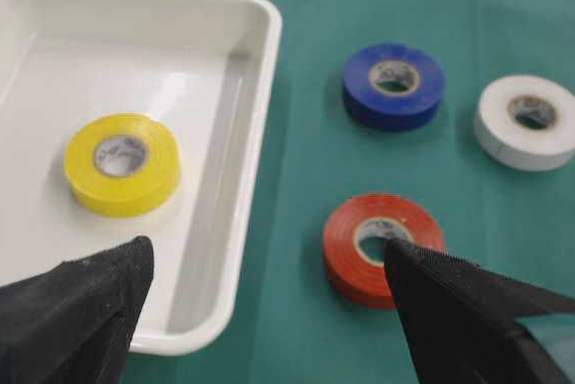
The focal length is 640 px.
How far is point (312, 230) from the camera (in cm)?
41.9
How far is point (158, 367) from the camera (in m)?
0.367
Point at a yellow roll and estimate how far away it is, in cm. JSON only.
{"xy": [123, 163], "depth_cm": 43.9}
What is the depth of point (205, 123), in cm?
46.8
